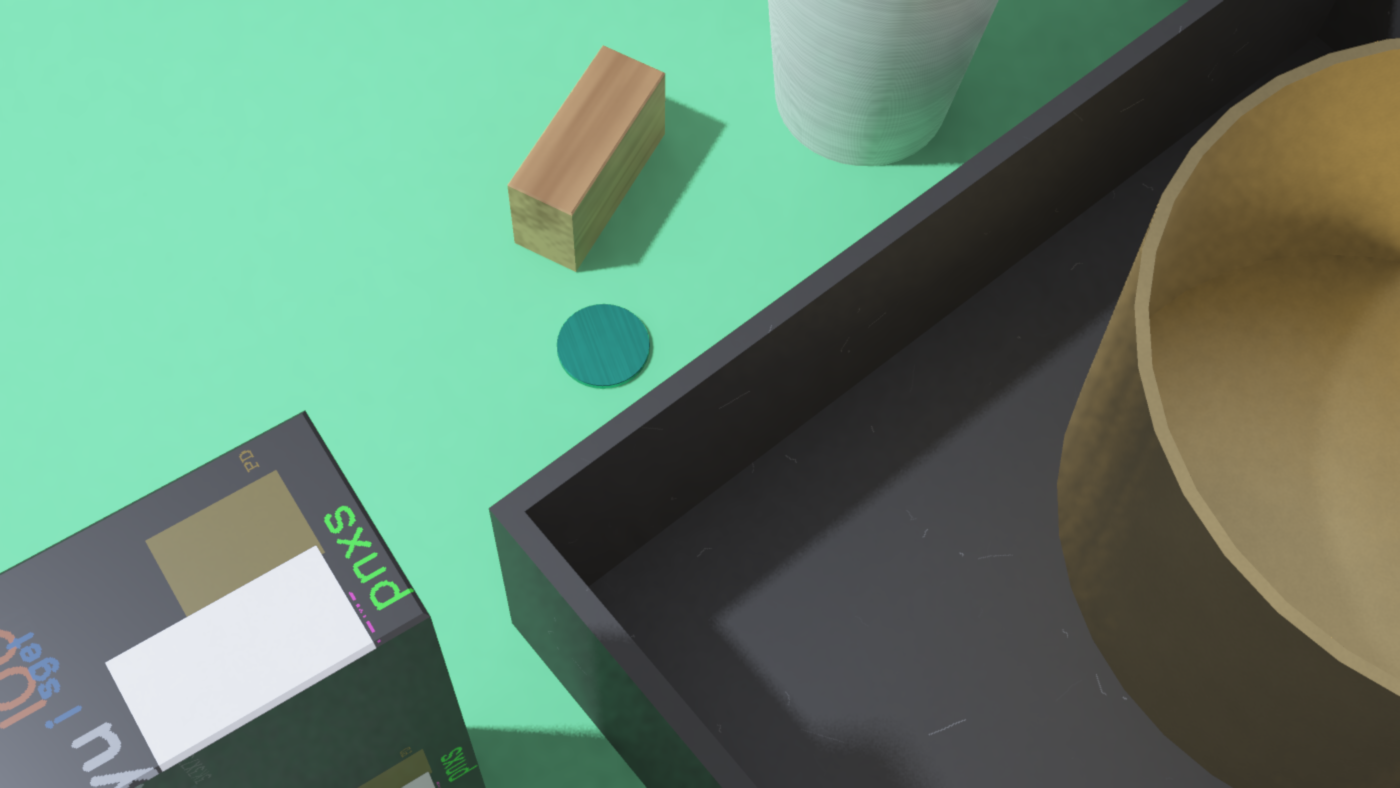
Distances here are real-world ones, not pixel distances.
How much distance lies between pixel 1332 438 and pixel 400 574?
0.966 ft

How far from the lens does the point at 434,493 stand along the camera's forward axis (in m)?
0.473

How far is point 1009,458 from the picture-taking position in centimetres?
47.9

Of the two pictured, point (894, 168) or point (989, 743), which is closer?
point (989, 743)

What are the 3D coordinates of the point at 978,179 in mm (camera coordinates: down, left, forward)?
(-51, -66, 431)

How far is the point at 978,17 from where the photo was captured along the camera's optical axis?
1.518 feet

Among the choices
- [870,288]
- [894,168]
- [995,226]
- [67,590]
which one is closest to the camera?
[67,590]

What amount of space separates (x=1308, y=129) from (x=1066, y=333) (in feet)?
0.280

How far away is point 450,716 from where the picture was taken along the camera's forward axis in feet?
1.035

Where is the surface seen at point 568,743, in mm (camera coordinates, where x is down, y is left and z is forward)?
(85, 32, 445)

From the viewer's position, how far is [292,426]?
0.284 m

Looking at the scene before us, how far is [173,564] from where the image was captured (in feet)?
0.898

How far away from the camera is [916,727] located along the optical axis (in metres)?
0.446

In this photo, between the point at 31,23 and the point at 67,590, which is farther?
the point at 31,23

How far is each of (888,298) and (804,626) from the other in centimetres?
8.4

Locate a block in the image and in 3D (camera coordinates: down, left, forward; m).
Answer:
(588, 158), at (-0.062, 0.030, 0.484)

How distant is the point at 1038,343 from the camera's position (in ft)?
1.621

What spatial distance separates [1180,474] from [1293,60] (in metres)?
0.215
